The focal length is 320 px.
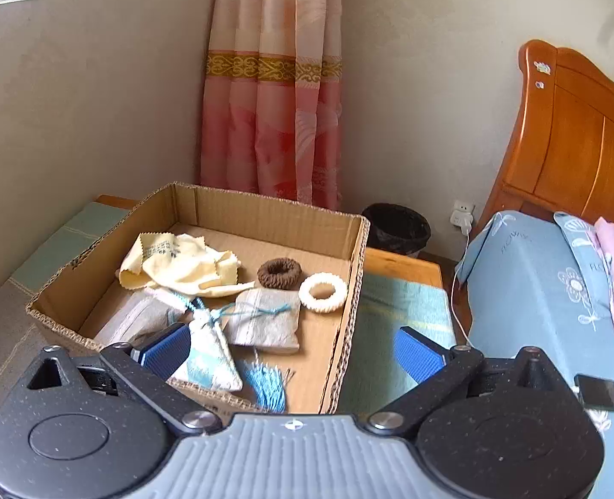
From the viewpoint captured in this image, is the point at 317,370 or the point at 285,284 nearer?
the point at 317,370

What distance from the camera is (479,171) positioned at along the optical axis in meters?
1.079

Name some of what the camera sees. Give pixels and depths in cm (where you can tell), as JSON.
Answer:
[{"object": "open cardboard box", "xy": [347, 302]}, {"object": "brown scrunchie", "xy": [280, 273], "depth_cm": 35.6}, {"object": "tassel", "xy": [267, 386], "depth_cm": 24.0}, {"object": "dark phone", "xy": [600, 392]}, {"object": "white ring", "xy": [323, 293]}, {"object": "black bin", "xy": [397, 228]}]

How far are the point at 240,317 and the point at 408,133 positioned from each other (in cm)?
102.8

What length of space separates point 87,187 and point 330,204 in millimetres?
753

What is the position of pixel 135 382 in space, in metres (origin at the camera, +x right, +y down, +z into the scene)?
(-0.042, 0.033, 0.065)

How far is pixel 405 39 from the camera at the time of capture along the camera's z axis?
88.4 cm

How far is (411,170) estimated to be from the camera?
1.146 meters

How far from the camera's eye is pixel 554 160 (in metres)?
0.799

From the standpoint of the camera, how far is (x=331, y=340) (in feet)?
0.947

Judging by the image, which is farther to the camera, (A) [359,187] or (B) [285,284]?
(A) [359,187]

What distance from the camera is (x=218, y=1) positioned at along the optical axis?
59.2 centimetres

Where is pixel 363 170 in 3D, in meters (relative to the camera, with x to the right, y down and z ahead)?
(0.217, -0.302, 1.187)

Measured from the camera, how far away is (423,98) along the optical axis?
3.229ft

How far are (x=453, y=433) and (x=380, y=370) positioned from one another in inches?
10.13

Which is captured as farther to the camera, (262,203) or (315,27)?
(315,27)

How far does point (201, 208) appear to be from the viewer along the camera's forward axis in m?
0.400

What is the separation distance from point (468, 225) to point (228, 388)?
1.203 m
